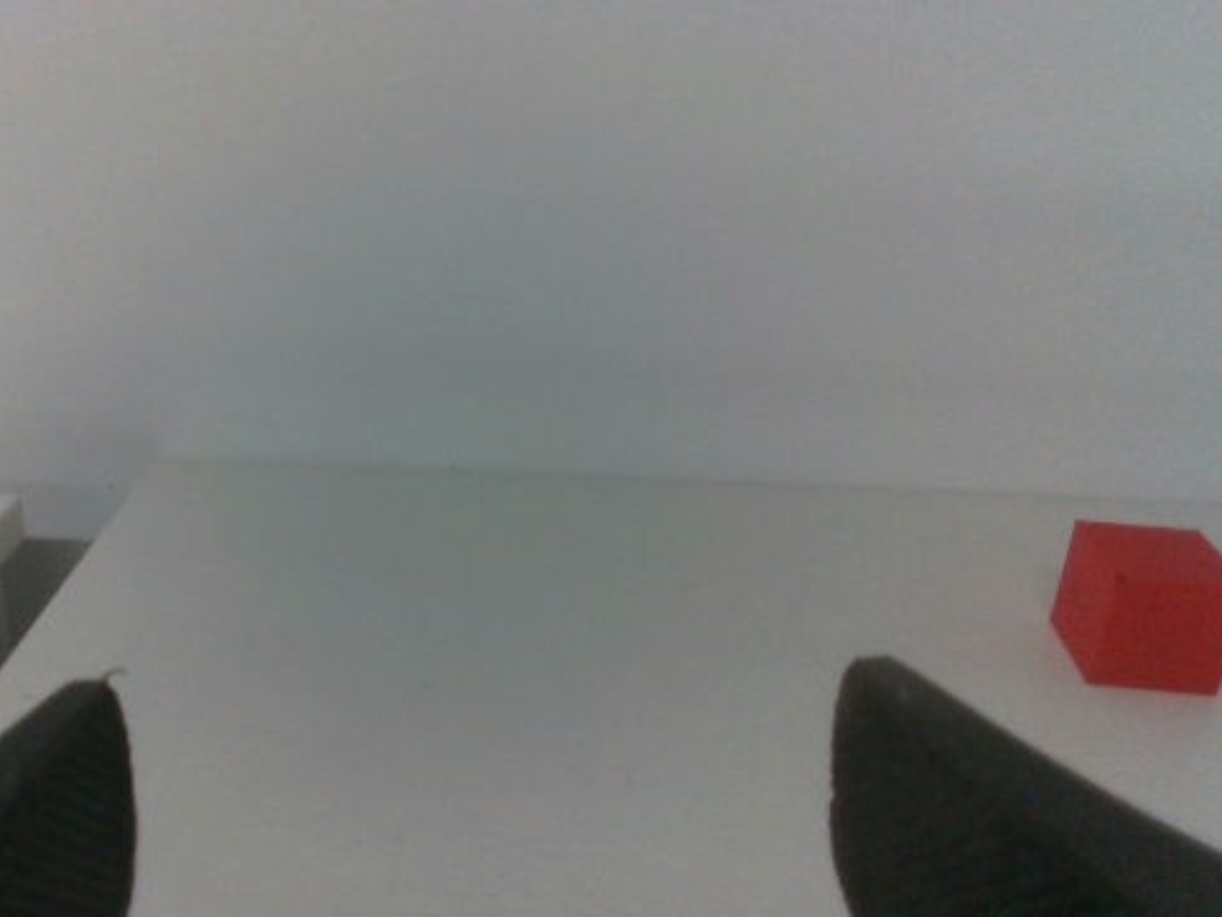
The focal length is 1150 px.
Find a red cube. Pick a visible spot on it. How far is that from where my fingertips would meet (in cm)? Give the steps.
Where the fingertips would meet: pixel (480, 759), depth ≈ 11.9 cm
Red cube: pixel (1149, 607), depth ≈ 47.4 cm
Forward = object depth − fingertip depth = 47.4 − 11.9 = 35.5 cm
Right of the fingertips ≈ 28.5 cm
Down from the fingertips ≈ 3.0 cm
Total distance = √(forward² + right² + down²) = √(35.5² + 28.5² + 3.0²) = 45.6 cm
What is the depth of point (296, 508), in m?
0.624
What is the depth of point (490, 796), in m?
0.414
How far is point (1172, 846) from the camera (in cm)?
8.1
